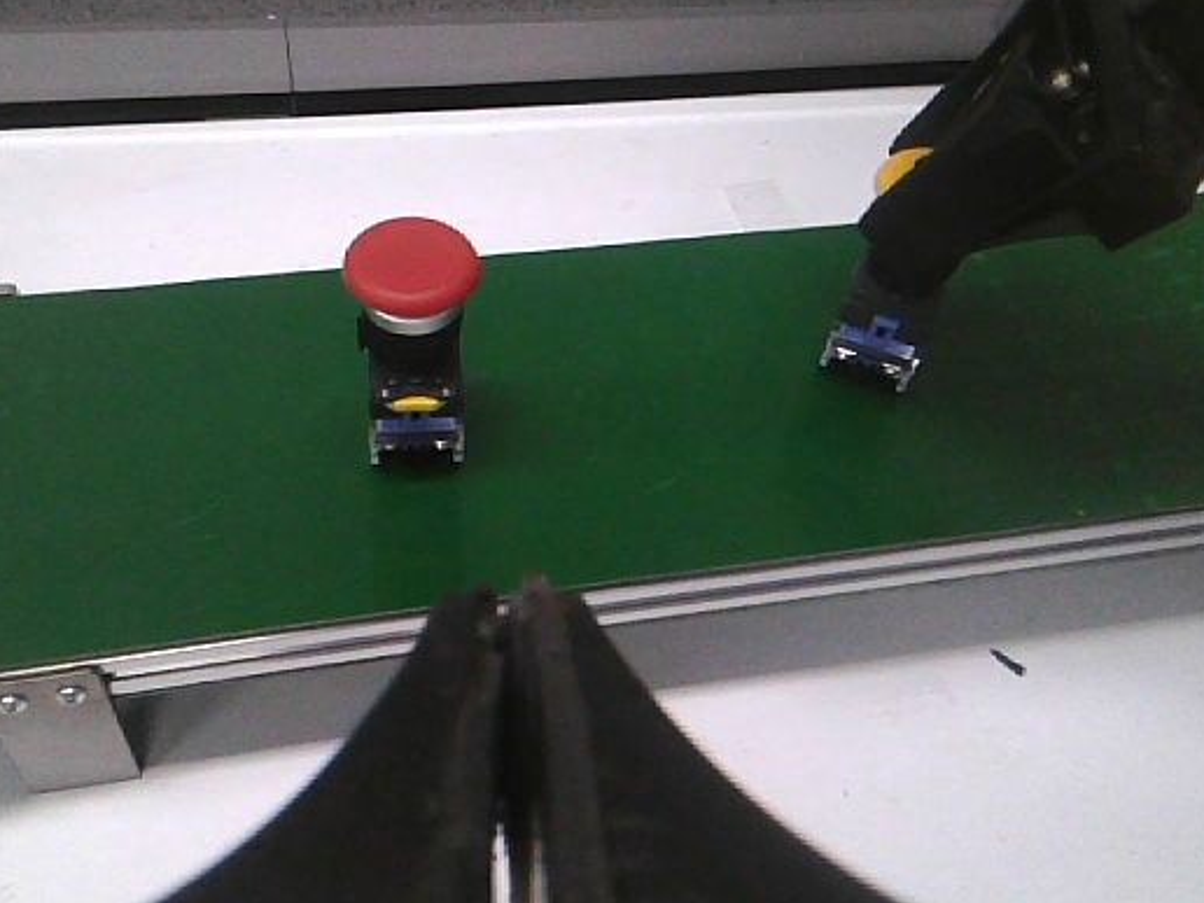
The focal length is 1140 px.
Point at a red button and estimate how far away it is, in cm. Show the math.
Location: (414, 269)
Opposite edges: (344, 268), (479, 268)
Size in the image = 479 - 344 = 135 px
Actual size ≈ 3.6 cm
Depth = focal length × actual size / size in the image = 1140 × 3.6 / 135 = 30.4 cm
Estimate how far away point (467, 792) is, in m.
0.079
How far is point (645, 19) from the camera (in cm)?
58.2
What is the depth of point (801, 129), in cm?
60.5
